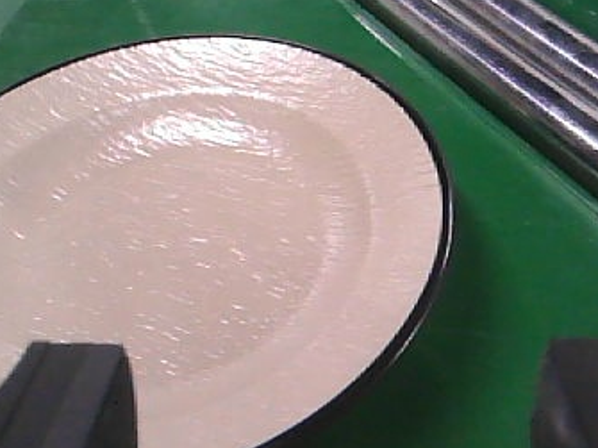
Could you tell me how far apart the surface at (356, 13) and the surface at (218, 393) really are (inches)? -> approx. 10 inches
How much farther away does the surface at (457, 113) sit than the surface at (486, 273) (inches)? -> approx. 3 inches
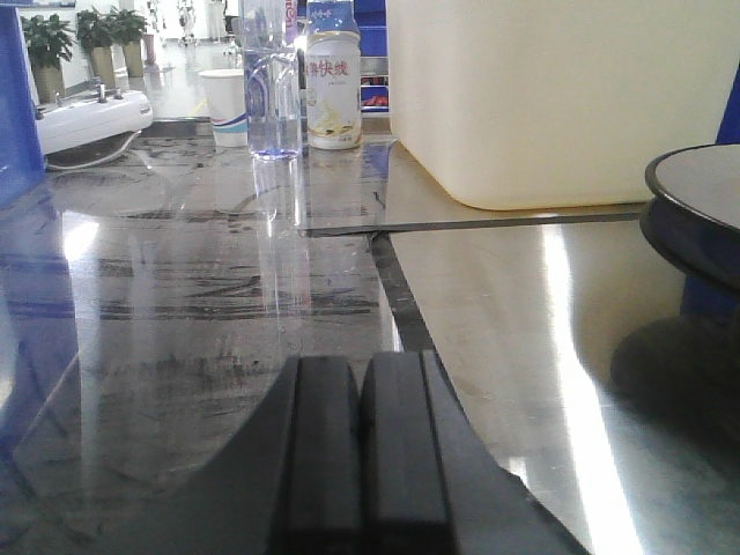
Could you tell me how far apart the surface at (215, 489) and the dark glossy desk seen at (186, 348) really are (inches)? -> approx. 9 inches
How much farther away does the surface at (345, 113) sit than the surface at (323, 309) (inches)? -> approx. 13 inches
